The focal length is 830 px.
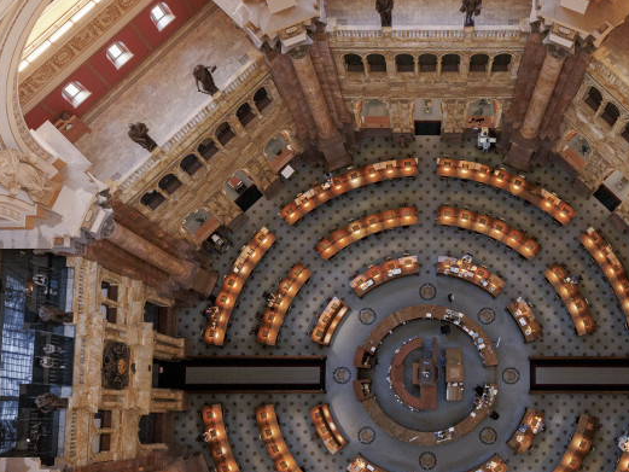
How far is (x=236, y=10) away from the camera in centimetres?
2343

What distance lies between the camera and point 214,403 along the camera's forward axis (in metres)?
30.2

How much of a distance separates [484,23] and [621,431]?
15.0 meters

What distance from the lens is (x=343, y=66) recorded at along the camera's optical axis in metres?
26.1

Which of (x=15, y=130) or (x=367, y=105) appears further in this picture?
(x=367, y=105)

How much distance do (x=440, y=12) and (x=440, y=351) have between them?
12.0m

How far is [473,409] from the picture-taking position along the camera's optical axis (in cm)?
2945

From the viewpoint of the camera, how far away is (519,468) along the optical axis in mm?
29031

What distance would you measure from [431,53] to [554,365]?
38.5 ft

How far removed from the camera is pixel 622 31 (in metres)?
23.6

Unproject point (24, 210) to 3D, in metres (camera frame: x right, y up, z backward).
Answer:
(-7.16, 0.69, -21.87)

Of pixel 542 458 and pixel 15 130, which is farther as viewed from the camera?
pixel 542 458

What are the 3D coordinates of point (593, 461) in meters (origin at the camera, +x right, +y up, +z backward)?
(9.74, -7.90, -28.45)

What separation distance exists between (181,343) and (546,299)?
1289cm

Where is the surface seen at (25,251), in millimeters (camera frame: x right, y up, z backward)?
(-7972, -377, -24565)

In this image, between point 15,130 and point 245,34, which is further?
point 245,34

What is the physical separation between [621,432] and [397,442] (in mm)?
7873

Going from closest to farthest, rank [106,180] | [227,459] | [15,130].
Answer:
[15,130], [106,180], [227,459]

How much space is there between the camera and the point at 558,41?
22.1m

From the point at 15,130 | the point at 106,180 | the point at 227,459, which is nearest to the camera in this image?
the point at 15,130

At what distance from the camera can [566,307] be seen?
29.0m

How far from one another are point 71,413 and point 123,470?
2.69 meters

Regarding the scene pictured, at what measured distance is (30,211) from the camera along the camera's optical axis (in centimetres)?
2198
